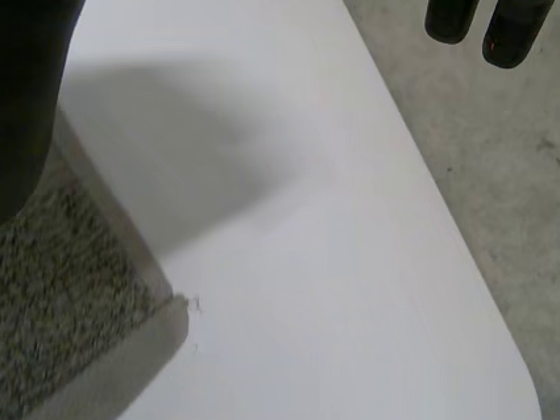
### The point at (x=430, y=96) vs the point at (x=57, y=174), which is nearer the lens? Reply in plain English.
the point at (x=57, y=174)

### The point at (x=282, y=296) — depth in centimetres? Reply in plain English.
Looks like 25.1 cm.

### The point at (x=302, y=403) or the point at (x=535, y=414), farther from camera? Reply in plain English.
It would be the point at (x=535, y=414).

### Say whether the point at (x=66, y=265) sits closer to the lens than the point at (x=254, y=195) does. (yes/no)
yes

